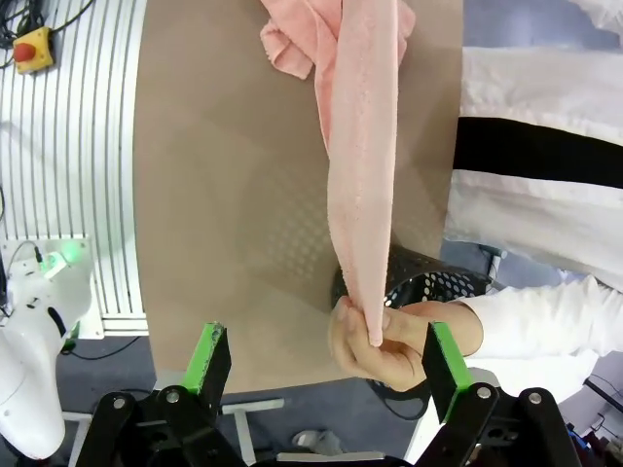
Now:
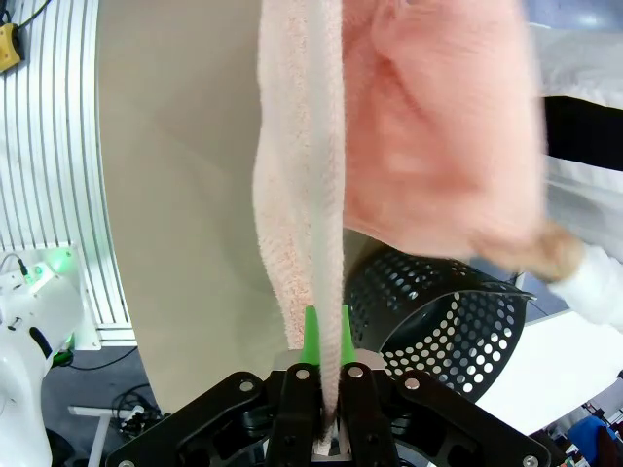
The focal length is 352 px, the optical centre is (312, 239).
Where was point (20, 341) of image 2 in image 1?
[39, 318]
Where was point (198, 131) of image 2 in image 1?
[220, 142]
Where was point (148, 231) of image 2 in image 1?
[170, 224]
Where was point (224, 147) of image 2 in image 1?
[241, 157]
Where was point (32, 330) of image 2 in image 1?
[50, 309]
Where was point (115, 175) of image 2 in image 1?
[145, 174]
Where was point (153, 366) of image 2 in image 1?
[159, 349]
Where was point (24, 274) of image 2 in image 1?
[39, 262]
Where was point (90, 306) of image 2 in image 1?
[97, 297]
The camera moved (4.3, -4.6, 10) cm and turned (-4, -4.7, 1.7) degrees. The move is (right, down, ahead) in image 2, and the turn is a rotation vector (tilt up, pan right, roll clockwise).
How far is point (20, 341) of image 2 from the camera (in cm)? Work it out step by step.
Same point in image 1: (39, 318)
Lens distortion: too large to triangulate
Estimated depth ≈ 39.1 cm
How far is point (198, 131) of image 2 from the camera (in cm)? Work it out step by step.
Same point in image 1: (220, 142)
Lens distortion: too large to triangulate
Estimated depth ≈ 43.3 cm
